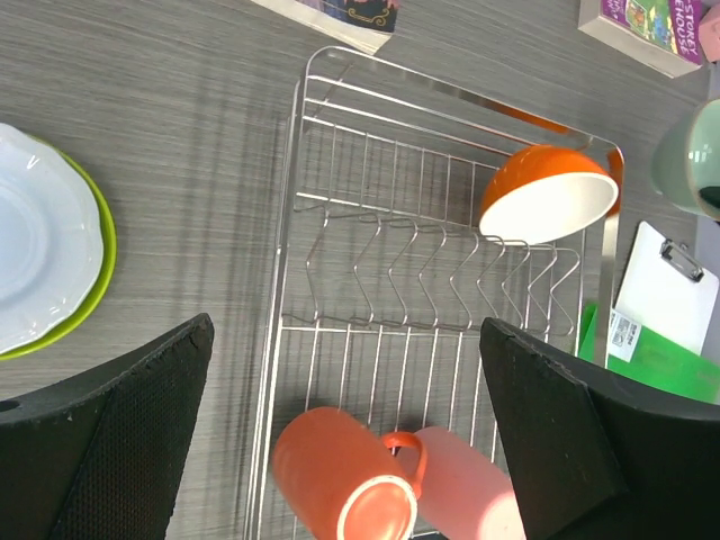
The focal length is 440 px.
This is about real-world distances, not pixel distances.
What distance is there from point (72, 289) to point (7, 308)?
0.038 meters

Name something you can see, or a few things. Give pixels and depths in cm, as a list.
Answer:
- orange mug (338, 473): 28.0 cm
- pink cup (467, 489): 33.0 cm
- lime-green plate (109, 237): 30.3 cm
- white plate (35, 259): 28.6 cm

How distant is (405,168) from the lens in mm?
427

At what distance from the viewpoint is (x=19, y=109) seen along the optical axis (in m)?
0.294

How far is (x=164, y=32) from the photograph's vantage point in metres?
0.331

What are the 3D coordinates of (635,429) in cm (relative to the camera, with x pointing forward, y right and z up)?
(7.0, 4.4, -2.5)

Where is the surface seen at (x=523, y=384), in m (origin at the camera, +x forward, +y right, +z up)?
(0.114, 0.042, -0.029)

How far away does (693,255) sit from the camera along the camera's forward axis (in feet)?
2.114

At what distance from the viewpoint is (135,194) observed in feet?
1.068

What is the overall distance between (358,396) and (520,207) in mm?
231

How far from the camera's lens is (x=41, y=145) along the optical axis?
28.0 centimetres

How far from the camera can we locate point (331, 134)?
0.393m

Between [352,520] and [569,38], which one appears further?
[569,38]

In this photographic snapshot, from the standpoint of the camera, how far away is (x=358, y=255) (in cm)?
40.7

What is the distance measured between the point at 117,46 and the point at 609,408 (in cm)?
37.7

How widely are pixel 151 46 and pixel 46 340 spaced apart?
8.79 inches

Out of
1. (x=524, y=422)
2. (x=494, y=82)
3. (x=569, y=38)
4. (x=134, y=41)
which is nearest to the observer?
(x=524, y=422)

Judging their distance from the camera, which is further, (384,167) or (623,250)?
(623,250)
